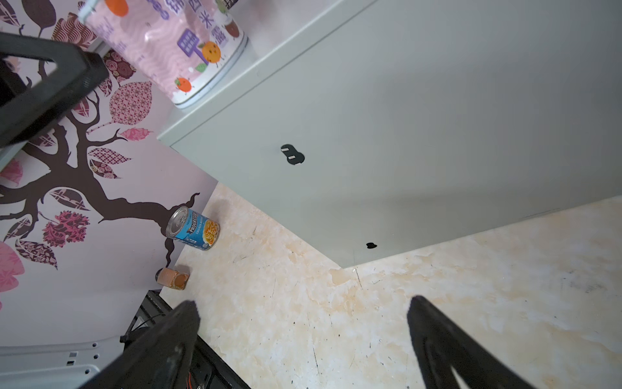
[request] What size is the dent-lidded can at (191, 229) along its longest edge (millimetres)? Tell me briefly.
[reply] Looks like 134 millimetres.
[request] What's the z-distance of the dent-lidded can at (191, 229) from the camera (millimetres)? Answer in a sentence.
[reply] The depth is 577 millimetres.
